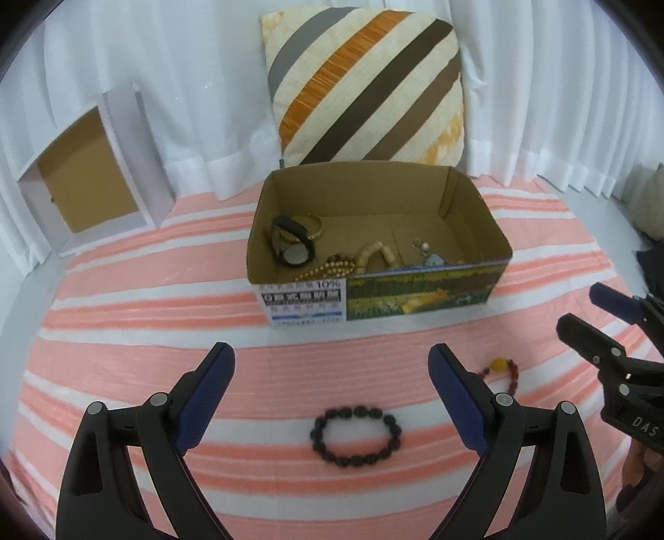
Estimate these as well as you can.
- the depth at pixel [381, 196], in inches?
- 14.8 inches
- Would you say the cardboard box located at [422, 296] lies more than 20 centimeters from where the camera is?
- yes
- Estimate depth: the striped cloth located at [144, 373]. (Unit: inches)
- 9.4 inches
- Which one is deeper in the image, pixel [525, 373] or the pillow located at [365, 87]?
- the pillow located at [365, 87]
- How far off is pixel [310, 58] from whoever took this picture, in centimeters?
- 31.0 centimeters
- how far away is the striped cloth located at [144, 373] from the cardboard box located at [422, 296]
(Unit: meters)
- 0.340 meters
